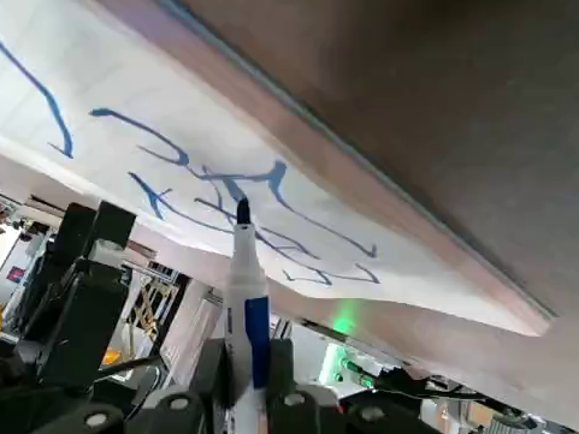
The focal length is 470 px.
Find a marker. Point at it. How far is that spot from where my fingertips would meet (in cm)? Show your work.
Where the fingertips would meet: pixel (251, 357), depth ≈ 15.6 cm
Marker: pixel (247, 309), depth ≈ 14.0 cm
Forward = object depth - fingertip depth = 14.0 - 15.6 = -1.6 cm
Right of the fingertips ≈ 0.0 cm
Down from the fingertips ≈ -2.0 cm
Distance = sqrt(forward^2 + right^2 + down^2) = sqrt((-1.6)^2 + 0.0^2 + (-2.0)^2) = 2.6 cm
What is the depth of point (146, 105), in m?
0.099
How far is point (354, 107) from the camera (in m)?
0.080
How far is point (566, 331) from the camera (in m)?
0.164
